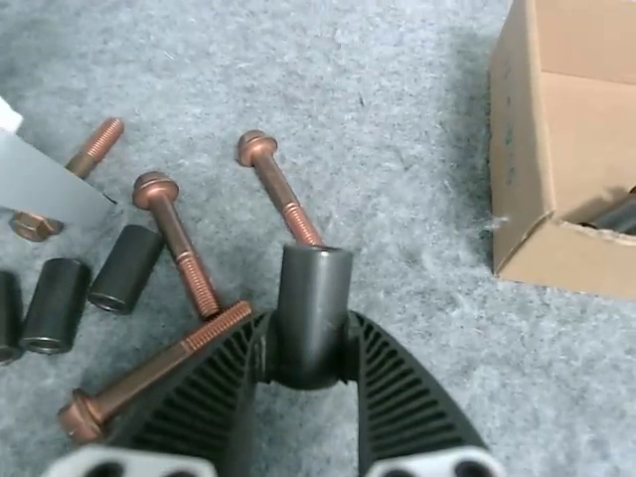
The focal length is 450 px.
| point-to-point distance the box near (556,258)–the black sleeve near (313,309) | 11.1 cm |
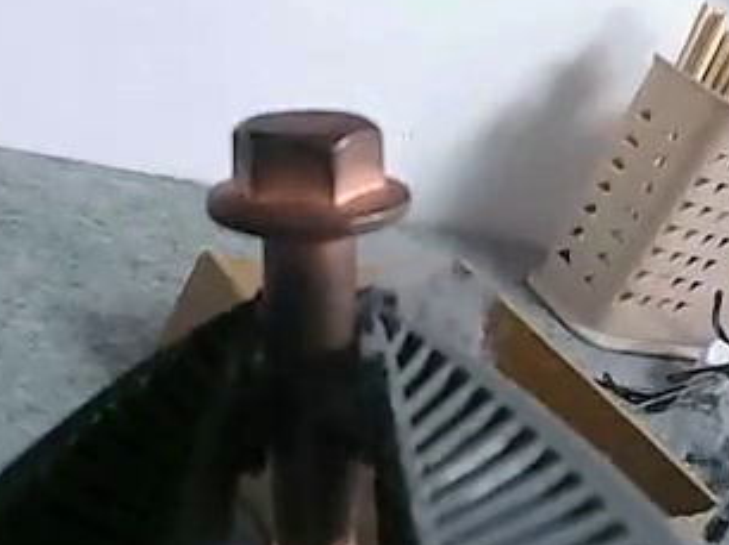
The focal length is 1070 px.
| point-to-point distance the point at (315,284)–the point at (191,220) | 41.0 cm |
